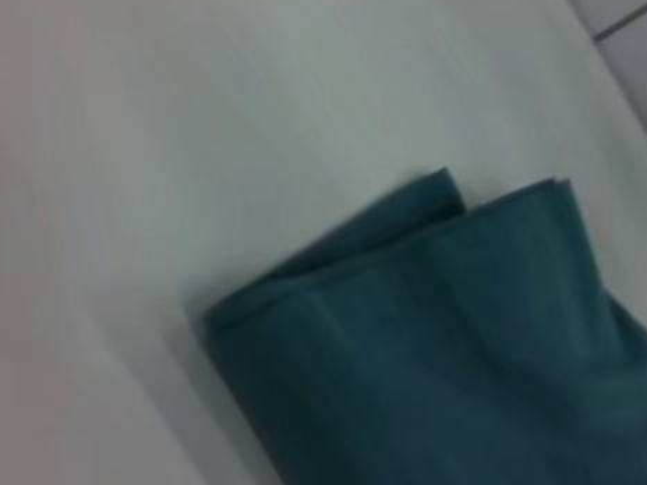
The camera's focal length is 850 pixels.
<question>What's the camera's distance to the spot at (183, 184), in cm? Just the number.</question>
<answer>32.4</answer>
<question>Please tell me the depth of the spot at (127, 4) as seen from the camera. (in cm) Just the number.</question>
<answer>34.7</answer>
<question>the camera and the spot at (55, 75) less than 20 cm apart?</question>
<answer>No</answer>
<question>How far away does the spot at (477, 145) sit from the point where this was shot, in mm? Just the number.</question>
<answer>520</answer>
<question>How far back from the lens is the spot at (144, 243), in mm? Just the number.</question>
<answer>296</answer>
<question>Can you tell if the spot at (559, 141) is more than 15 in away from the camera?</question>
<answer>Yes</answer>
